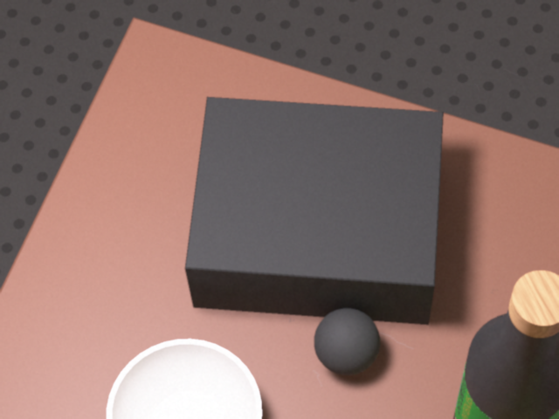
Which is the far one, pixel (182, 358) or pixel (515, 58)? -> pixel (515, 58)
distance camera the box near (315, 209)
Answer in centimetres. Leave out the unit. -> 98.0
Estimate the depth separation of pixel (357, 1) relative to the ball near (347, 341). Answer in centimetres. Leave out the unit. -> 87.8
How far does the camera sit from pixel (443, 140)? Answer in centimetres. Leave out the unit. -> 107.4
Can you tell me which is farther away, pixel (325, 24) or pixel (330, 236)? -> pixel (325, 24)
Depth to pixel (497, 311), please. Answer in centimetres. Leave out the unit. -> 101.8
